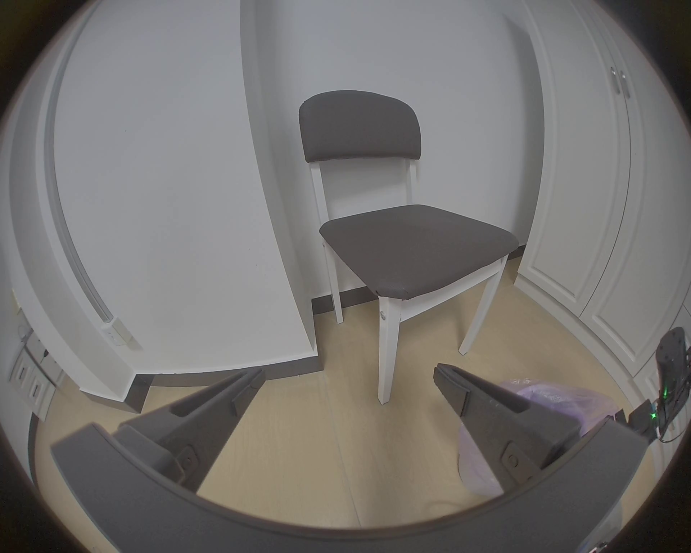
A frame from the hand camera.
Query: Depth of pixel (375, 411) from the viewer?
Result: 46.1 centimeters
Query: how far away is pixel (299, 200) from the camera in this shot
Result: 57.6 centimeters
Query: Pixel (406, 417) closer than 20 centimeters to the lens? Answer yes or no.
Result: no
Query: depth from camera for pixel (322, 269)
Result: 72.7 centimeters
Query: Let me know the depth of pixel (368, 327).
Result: 73.5 centimeters
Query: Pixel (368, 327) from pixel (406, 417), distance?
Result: 36.7 centimeters
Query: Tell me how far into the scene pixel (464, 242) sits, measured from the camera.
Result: 31.3 centimeters
